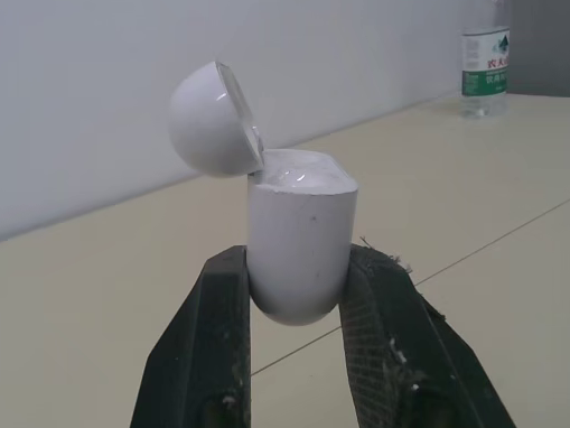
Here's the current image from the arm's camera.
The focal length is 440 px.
How much distance lies between the white earbud case at column 300, row 234 and the spot at column 401, row 309, point to point?
A) 4.2 cm
B) 15.8 cm
C) 8.1 cm
D) 2.1 cm
D

What's farther from the viewpoint: the spot at column 457, row 353 or the spot at column 492, row 54?
A) the spot at column 457, row 353
B) the spot at column 492, row 54
B

Distance of the white earbud case at column 300, row 234 from the lens?
A) 3.6 cm
B) 7.9 cm
B

I'd like the distance from the camera to the spot at column 401, row 309.
A) 7.0 cm
B) 12.2 cm
A

How far does the spot at column 178, row 334 lie from the point of view of this shot?
A) 3.1 cm
B) 1.4 cm
C) 6.8 cm
C

